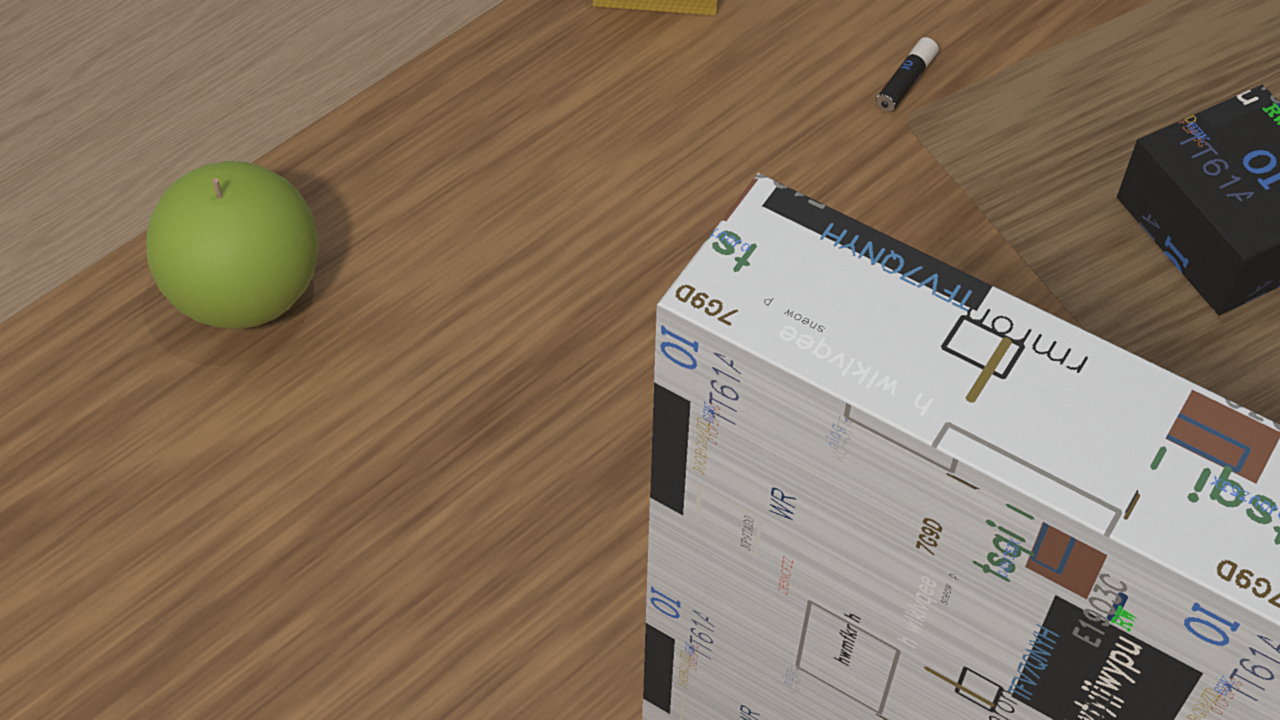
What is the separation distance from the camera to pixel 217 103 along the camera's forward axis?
1740 millimetres

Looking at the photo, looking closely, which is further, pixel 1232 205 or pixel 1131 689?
pixel 1232 205

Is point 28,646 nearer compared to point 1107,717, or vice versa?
point 1107,717

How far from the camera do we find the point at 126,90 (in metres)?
1.747

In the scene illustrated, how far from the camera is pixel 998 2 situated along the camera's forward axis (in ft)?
3.037

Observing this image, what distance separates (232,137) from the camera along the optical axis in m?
1.717

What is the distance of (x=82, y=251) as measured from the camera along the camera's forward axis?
1.643m

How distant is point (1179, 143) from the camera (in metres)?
0.821

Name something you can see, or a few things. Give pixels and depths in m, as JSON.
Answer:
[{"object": "battery", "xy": [907, 74], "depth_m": 0.885}]

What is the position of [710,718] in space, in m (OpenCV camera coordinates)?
(0.025, 0.126, 0.660)

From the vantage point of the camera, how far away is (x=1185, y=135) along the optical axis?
823 mm

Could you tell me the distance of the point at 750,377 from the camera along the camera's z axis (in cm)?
47.8

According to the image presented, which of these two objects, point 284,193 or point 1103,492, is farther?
point 284,193

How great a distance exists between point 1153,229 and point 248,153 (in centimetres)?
105.5

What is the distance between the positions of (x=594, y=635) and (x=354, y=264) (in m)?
0.210

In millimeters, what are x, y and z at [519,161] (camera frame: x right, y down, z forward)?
(-56, -91, 865)

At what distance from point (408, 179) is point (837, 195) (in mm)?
196

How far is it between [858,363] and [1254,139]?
0.427m
